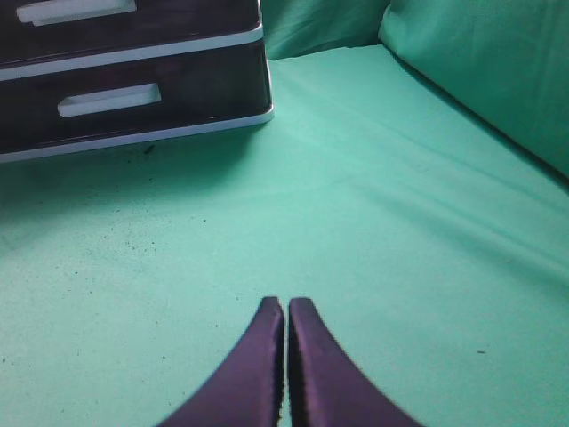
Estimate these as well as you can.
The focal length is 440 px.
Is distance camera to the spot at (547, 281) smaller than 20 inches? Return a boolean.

True

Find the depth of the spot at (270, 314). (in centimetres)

10.5 centimetres

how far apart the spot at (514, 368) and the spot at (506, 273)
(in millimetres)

70 millimetres

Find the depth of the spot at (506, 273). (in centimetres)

30.4 centimetres

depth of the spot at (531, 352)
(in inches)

10.3 inches

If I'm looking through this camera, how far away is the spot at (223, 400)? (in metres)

0.070 metres

